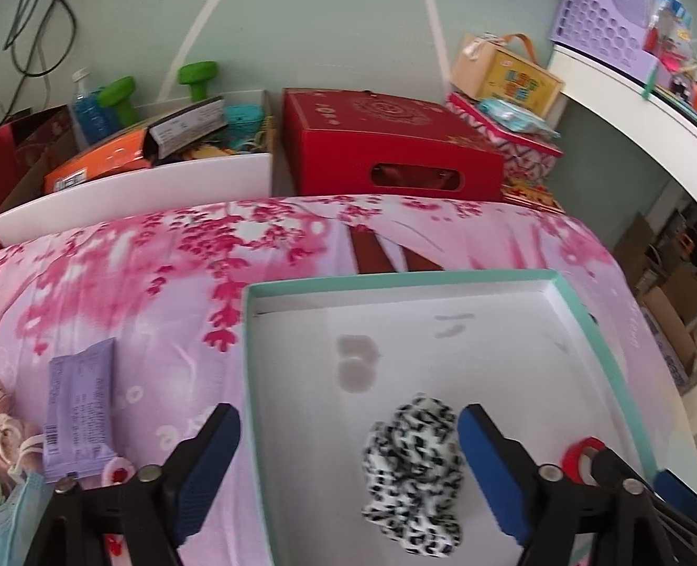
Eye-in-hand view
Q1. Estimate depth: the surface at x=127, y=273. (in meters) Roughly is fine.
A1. ~0.23 meters

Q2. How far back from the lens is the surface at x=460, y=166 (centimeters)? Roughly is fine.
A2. ~45 centimeters

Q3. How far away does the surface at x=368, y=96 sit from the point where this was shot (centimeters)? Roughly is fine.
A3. ~53 centimeters

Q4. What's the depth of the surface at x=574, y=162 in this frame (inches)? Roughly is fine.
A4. ~32 inches

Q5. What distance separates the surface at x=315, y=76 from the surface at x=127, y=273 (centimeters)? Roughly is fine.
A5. ~51 centimeters

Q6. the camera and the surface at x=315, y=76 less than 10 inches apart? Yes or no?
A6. no

